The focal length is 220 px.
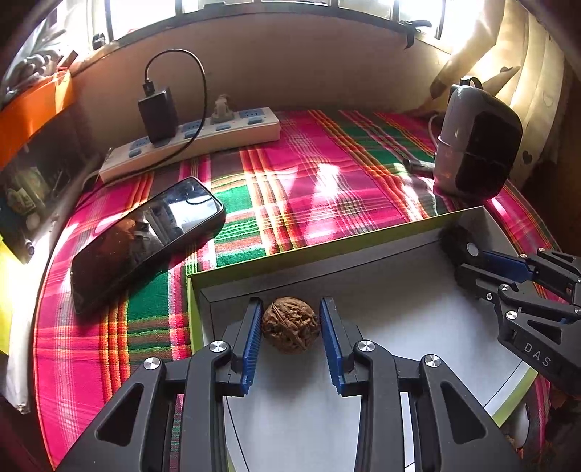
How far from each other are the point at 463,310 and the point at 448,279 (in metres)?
0.03

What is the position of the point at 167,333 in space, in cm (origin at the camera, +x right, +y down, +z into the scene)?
(-8.0, 5.6, 12.2)

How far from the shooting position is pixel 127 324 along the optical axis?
0.399 ft

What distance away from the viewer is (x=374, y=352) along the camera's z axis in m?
0.07

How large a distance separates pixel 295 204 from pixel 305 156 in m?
0.09

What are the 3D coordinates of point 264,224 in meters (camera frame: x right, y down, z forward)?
(-0.021, -0.018, 0.175)

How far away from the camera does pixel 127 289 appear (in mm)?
138

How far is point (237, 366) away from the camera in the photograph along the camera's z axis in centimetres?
7.1

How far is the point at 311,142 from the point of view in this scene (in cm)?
26.5

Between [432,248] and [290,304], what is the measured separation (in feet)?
0.43

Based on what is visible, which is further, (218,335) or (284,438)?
(218,335)

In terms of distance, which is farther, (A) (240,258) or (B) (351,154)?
(B) (351,154)

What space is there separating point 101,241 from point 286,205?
179 mm

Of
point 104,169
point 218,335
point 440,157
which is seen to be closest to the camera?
point 218,335

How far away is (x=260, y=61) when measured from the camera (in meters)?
0.29

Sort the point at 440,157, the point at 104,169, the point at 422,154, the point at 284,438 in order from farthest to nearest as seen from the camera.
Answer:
the point at 422,154, the point at 104,169, the point at 440,157, the point at 284,438

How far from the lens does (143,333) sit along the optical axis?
0.12 m

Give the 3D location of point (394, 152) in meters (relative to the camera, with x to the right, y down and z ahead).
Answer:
(0.143, -0.130, 0.265)

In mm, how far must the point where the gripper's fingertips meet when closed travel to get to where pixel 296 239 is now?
54

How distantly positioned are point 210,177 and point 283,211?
0.320 feet

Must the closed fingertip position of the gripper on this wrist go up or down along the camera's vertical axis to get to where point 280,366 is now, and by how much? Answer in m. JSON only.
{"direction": "down", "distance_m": 0.032}

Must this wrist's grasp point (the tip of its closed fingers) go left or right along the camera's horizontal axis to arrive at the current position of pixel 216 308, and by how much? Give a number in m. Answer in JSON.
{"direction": "left", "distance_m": 0.046}

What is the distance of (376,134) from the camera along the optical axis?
29.6 centimetres

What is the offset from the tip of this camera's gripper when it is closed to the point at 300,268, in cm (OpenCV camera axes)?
(0.6, -2.2, 0.0)

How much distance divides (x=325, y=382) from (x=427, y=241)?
0.13 meters

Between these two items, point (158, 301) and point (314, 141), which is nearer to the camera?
point (158, 301)

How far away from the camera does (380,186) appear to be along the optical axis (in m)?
0.21
